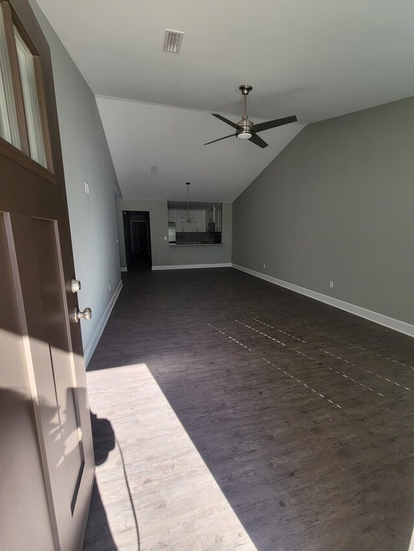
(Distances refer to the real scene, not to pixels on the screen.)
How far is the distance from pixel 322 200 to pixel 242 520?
4.54 meters

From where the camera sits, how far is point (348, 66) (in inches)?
96.2

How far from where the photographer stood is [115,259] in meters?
5.01

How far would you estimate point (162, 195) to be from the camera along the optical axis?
741 cm

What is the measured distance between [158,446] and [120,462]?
23cm

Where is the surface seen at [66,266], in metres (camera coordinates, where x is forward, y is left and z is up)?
(1.04, 0.60, 0.04)

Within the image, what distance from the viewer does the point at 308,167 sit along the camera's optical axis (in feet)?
15.3

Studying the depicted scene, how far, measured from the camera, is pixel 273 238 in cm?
595

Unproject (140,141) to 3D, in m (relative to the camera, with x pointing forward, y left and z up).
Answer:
(4.72, 1.29, 2.60)

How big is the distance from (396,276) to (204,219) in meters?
8.87

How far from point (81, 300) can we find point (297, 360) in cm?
231

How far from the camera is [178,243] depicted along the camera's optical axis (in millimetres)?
8422

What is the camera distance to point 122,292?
5367 mm

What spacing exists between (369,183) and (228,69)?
253cm

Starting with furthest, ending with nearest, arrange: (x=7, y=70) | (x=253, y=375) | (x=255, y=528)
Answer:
1. (x=253, y=375)
2. (x=255, y=528)
3. (x=7, y=70)

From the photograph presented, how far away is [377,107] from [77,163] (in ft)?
13.0

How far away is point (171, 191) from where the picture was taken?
7.17 meters

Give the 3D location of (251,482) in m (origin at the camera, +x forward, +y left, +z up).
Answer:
(1.34, -0.24, -1.14)

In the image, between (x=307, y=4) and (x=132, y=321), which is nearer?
(x=307, y=4)

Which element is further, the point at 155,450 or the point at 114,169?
the point at 114,169

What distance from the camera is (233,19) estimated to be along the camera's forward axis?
73.5 inches

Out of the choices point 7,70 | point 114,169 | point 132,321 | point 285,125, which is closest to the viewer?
point 7,70

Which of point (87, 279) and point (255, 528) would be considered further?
point (87, 279)
